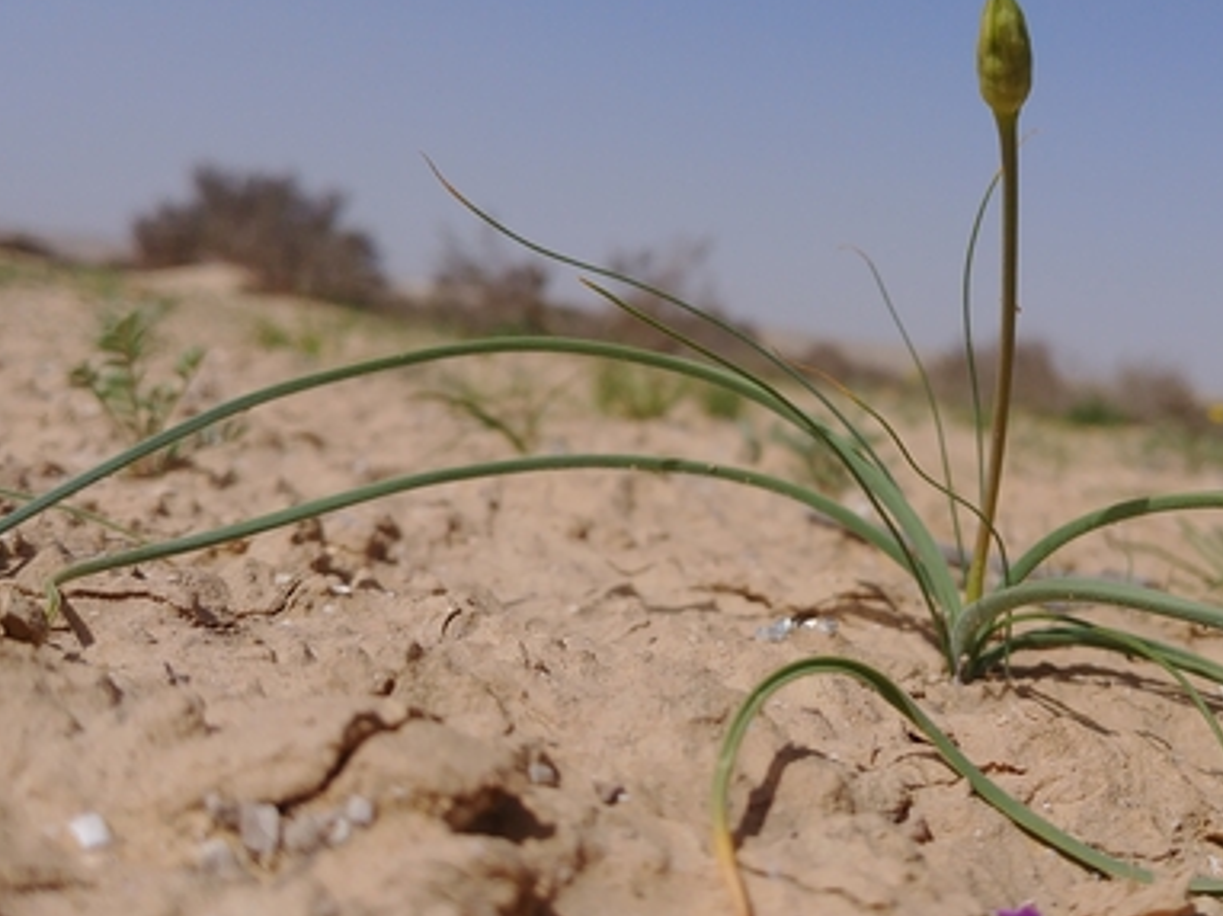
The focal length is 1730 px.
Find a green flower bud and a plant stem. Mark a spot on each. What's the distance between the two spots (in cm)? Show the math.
Green flower bud: pixel (1003, 49), depth ≈ 26.0 cm
Plant stem: pixel (1003, 350), depth ≈ 27.9 cm
Gap across the image ≈ 4.5 cm
Depth gap = 27.9 - 26.0 = 1.9 cm
Total distance = sqrt(gap across the image^2 + depth gap^2) = sqrt(4.5^2 + 1.9^2) = 4.9 cm
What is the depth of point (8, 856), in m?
0.220
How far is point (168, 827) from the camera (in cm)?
22.8
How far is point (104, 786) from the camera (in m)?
0.231
